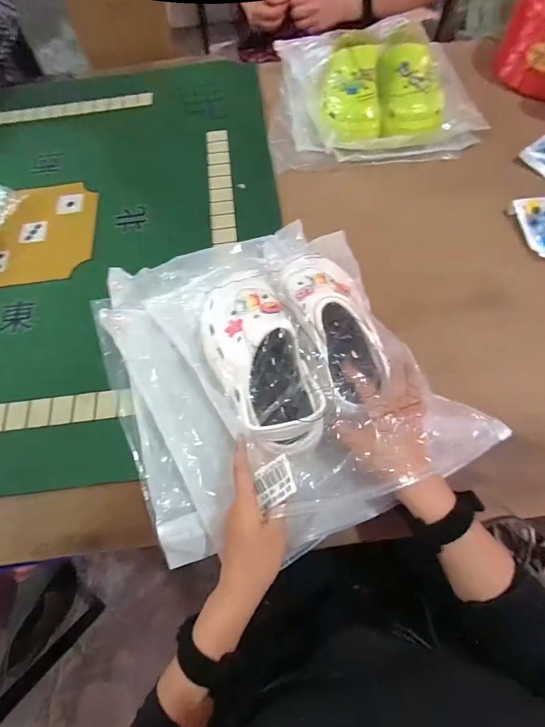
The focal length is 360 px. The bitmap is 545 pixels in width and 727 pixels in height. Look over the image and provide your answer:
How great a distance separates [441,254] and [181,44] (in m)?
1.91

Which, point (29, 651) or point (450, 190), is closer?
point (450, 190)

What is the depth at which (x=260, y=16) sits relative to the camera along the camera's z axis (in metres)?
0.80

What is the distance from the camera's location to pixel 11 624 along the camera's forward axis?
858 millimetres

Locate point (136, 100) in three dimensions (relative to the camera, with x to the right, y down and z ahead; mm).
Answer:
(-277, -533, 728)

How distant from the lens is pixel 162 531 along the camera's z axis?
41.0 centimetres

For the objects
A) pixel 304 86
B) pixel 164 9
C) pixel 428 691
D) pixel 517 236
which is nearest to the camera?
pixel 428 691

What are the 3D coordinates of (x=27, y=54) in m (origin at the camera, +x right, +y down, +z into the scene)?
(-0.595, -0.747, 0.869)

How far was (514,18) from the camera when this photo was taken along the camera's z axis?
0.66 metres

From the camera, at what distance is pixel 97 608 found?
926mm

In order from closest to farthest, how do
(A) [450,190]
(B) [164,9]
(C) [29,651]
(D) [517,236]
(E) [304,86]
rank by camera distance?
(D) [517,236] < (A) [450,190] < (E) [304,86] < (C) [29,651] < (B) [164,9]

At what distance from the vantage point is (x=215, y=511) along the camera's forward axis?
1.367 ft

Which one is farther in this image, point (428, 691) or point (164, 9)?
point (164, 9)

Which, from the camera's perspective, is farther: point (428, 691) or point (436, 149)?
point (436, 149)

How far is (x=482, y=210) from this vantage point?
579mm

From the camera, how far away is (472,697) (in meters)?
0.31

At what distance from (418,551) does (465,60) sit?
0.91 m

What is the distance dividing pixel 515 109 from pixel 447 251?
1.115ft

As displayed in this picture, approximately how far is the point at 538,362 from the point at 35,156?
0.95 m

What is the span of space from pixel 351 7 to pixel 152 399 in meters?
0.90

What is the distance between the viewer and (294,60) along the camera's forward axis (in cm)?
70.9

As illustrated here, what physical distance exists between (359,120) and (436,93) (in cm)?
13.4

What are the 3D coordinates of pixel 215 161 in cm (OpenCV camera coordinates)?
(-10.2, -36.1, 63.9)
